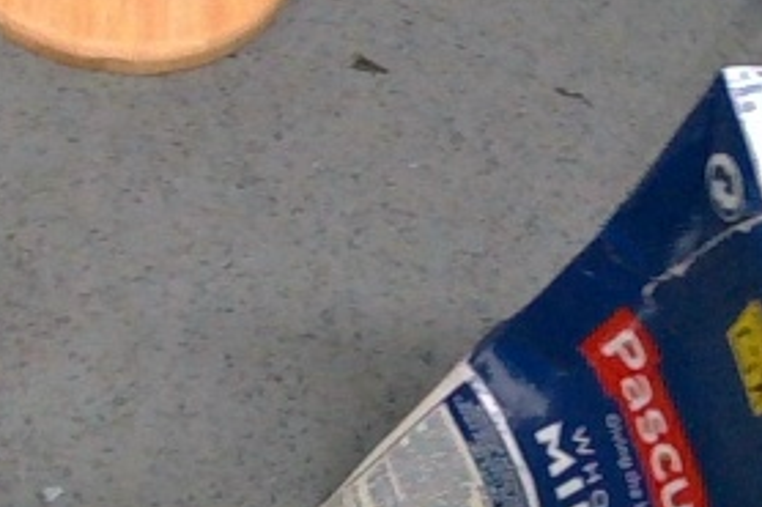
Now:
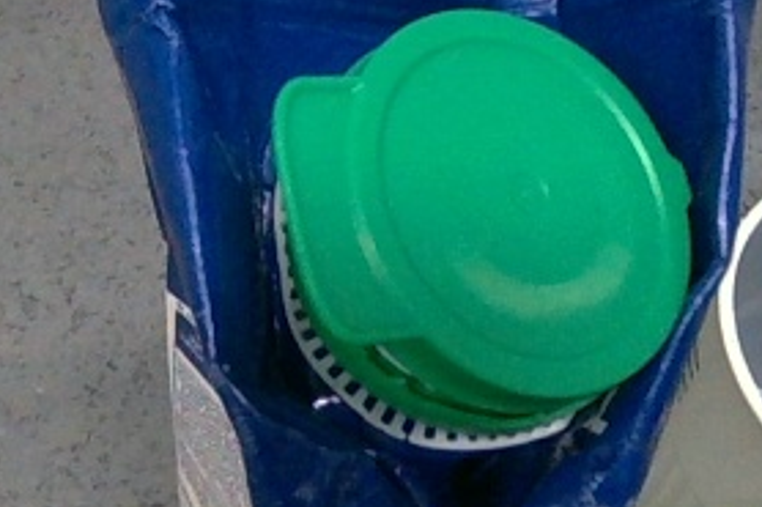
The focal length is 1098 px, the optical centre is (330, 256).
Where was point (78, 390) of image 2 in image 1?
[483, 216]
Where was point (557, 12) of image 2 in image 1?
moved
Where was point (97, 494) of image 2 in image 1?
[487, 295]
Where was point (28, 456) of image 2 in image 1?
[440, 247]
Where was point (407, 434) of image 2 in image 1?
moved
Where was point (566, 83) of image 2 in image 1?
moved
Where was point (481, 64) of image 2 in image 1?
moved
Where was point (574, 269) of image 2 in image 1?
moved
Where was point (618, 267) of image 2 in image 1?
moved
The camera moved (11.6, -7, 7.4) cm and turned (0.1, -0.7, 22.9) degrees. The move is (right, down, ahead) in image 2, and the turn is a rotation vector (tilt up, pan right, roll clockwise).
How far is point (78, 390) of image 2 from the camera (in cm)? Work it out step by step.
In image 1: (483, 216)
Lens distortion: small
Corrected for the turn = (483, 216) rotated by (-0.1, 0.7, -22.9) degrees = (469, 159)
Shift in x = 469 - 78 = 391 px
Pixels from centre = 469 - 330 = 139 px
Depth = (focal length * move right - pixels from centre * move ahead) / shift = (1098 * 11.6 - 139 * 7.4) / 391 = (12736.8 - 1028.6) / 391 = 11708.2 / 391 = 29.9 cm
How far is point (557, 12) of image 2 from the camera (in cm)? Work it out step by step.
In image 1: it moved, so can't triangulate
Depth by eye: about 9.1 cm
